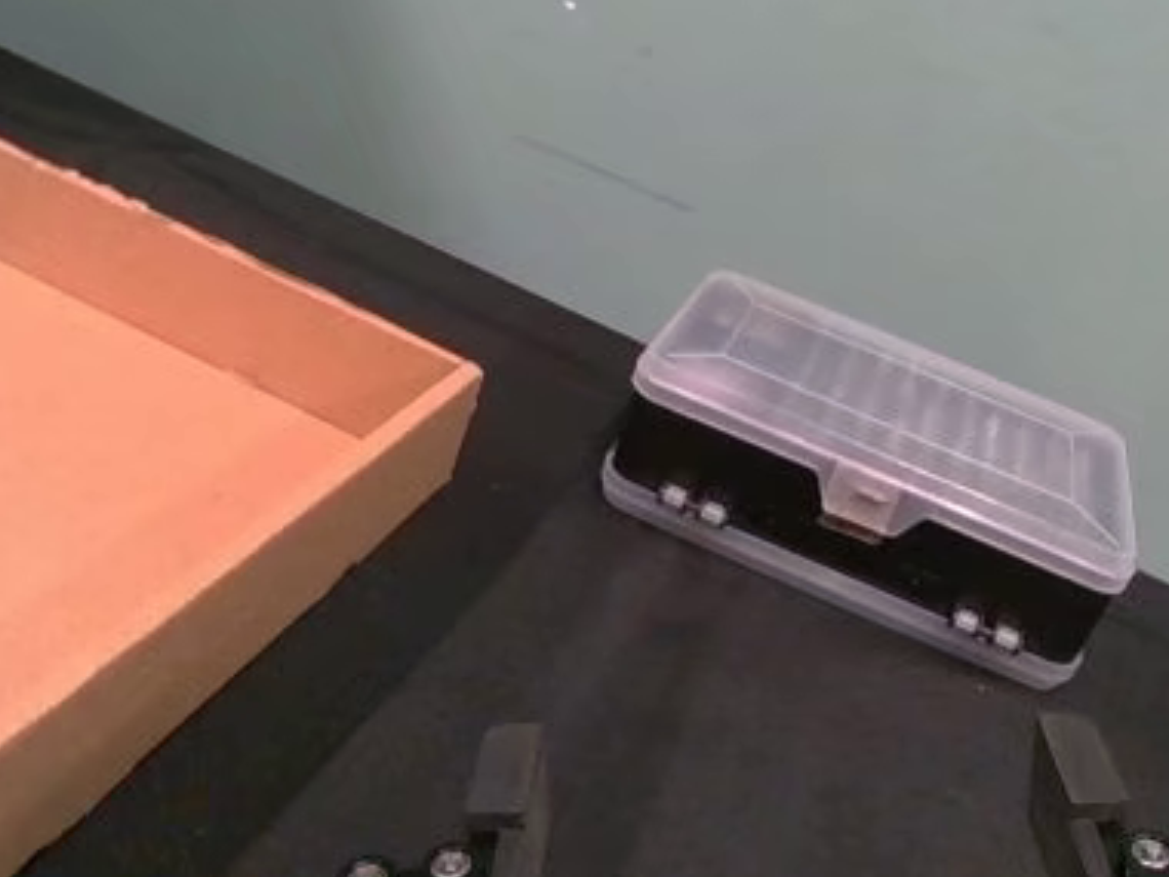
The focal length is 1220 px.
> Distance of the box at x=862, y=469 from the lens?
34.6cm
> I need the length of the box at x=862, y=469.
15.1cm
